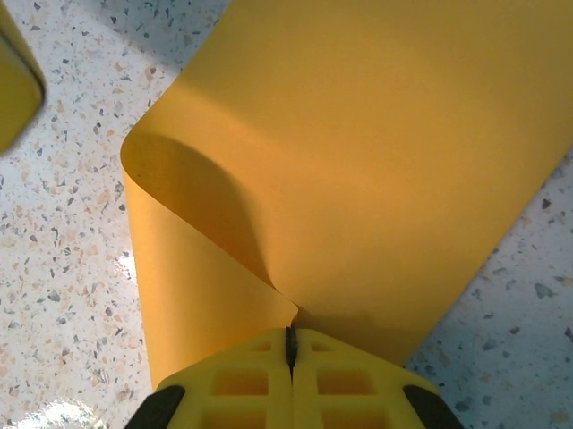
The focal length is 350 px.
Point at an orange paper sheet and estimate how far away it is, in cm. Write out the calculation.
Location: (343, 154)
Edge pixels: (127, 193), (534, 193)
Apparent size = 534 - 127 = 407 px
True size ~ 10.8 cm
Distance = focal length * true size / apparent size = 350 * 10.8 / 407 = 9.3 cm
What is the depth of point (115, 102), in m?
0.111
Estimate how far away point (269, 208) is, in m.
0.098
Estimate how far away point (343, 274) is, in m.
0.093
